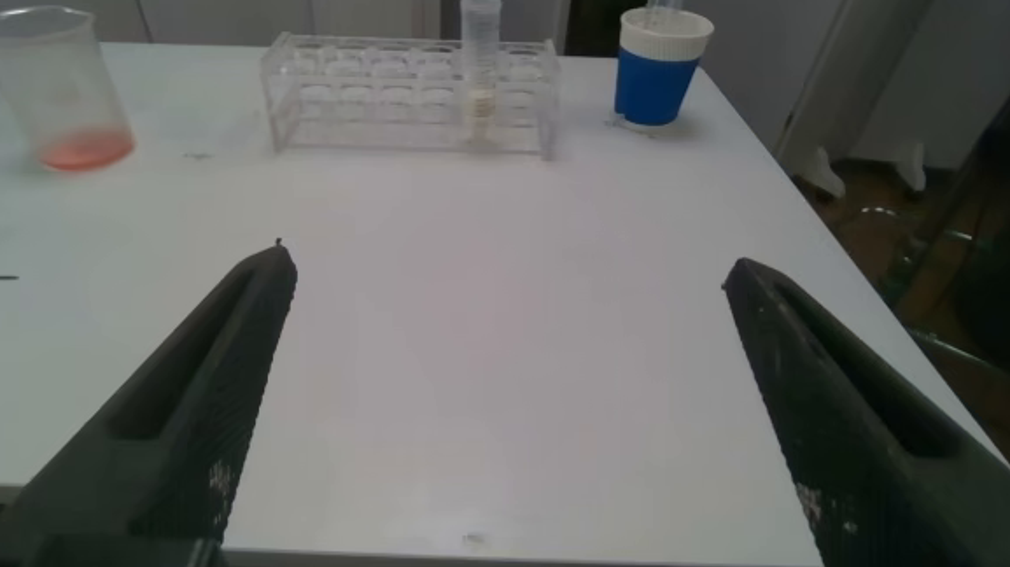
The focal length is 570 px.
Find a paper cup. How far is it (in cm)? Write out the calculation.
Pixel: (664, 48)
Edges: (659, 125), (668, 13)
Apparent size = sqrt((668 - 659)^2 + (125 - 13)^2) = 112 px
True size ≈ 9.5 cm
Depth = focal length * true size / apparent size = 570 * 9.5 / 112 = 48.3 cm
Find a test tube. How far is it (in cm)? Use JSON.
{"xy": [476, 74], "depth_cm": 45.3}
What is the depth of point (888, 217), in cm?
160.7
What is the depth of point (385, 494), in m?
0.26
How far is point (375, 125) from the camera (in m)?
0.48
